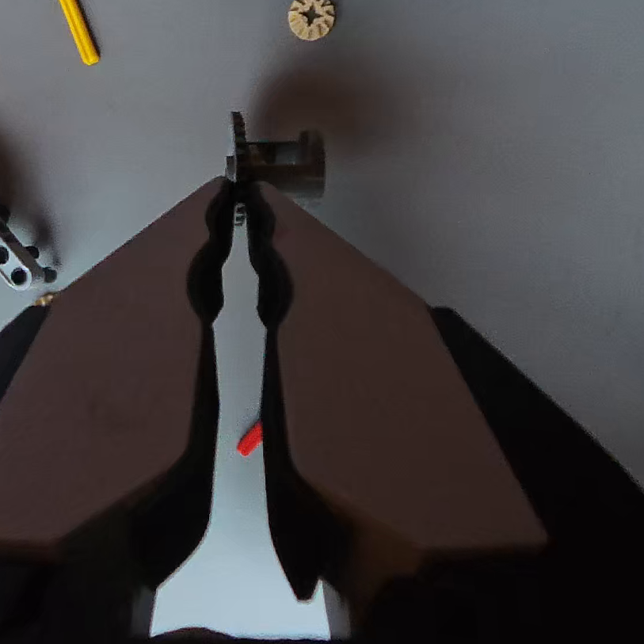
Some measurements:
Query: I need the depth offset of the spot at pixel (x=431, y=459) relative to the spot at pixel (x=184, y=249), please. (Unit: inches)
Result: around -1.1 inches
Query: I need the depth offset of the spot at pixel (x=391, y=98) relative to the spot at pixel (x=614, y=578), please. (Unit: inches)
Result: around 4.2 inches
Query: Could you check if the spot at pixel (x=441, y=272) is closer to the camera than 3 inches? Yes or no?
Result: no
